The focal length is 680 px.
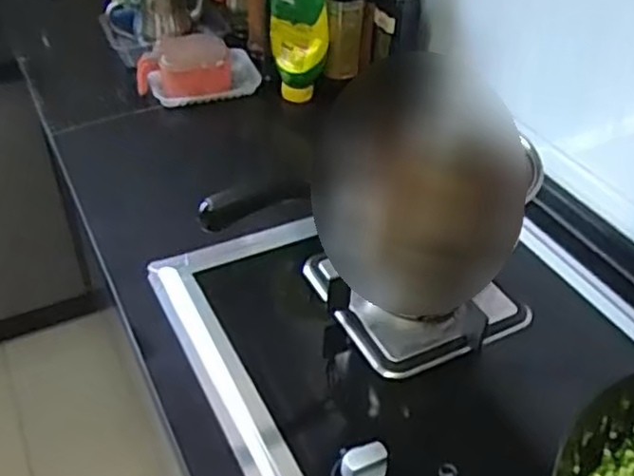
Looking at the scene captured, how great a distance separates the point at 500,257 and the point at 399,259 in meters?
0.125

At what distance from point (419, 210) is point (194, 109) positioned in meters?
0.678

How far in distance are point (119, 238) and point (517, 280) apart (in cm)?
72.4

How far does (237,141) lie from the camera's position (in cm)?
129.9

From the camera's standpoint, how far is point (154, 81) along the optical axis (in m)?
1.160

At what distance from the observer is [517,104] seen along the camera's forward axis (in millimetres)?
959

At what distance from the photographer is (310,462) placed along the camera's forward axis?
810 mm

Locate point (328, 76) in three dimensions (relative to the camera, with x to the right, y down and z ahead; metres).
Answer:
(0.020, -0.271, 1.137)

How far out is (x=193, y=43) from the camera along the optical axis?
1151 mm

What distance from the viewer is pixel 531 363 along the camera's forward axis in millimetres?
871

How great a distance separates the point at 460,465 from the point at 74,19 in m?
1.221

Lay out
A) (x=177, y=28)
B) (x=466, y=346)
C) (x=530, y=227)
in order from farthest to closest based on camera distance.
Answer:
1. (x=177, y=28)
2. (x=530, y=227)
3. (x=466, y=346)

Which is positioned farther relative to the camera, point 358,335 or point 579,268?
point 579,268

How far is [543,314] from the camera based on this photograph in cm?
86.9

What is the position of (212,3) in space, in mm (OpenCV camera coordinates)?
(-211, -471, 1352)

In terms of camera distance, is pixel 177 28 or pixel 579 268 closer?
pixel 579 268

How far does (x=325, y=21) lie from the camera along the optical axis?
1.070 metres

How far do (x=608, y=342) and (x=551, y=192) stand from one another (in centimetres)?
21.3

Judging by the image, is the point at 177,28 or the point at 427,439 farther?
the point at 177,28

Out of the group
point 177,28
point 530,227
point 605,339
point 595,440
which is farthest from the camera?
point 177,28

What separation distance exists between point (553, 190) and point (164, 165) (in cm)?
69.5

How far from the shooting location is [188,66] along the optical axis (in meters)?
1.145

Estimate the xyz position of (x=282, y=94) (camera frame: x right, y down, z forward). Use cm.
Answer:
(-6.0, -24.8, 117.1)
